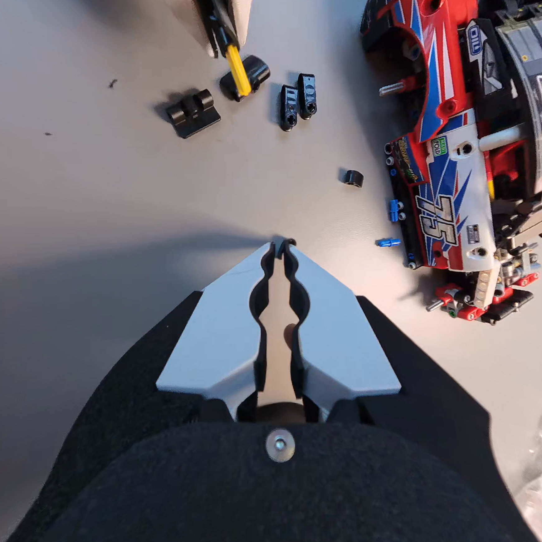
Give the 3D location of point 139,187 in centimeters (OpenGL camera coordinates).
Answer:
(-6.8, 4.4, -13.4)

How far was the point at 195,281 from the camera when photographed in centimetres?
15.0

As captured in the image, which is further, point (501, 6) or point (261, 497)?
point (501, 6)

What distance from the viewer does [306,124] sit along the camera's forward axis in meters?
0.155

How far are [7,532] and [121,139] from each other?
0.702 ft

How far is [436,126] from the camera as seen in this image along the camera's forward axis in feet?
0.450

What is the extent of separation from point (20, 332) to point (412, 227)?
0.241 meters

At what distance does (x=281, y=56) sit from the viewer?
0.144 m

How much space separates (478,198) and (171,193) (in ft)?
0.584

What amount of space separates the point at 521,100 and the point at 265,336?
165 millimetres

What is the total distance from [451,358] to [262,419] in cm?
18.4

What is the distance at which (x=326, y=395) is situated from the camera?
0.069m

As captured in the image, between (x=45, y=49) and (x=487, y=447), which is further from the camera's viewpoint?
(x=45, y=49)

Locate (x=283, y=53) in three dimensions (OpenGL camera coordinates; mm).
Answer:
(8, 126, -144)

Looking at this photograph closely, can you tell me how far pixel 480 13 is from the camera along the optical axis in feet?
0.414

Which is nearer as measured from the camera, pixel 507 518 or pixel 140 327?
pixel 507 518

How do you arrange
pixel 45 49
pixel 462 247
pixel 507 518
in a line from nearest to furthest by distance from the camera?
pixel 507 518 → pixel 45 49 → pixel 462 247

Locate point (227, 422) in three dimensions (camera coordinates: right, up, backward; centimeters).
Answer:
(-1.0, -3.4, -5.7)

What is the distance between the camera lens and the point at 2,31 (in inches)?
4.34

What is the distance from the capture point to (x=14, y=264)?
0.407 ft

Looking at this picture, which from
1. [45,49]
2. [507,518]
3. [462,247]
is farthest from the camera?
[462,247]

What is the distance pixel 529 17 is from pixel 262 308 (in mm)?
203

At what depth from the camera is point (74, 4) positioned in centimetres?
11.5
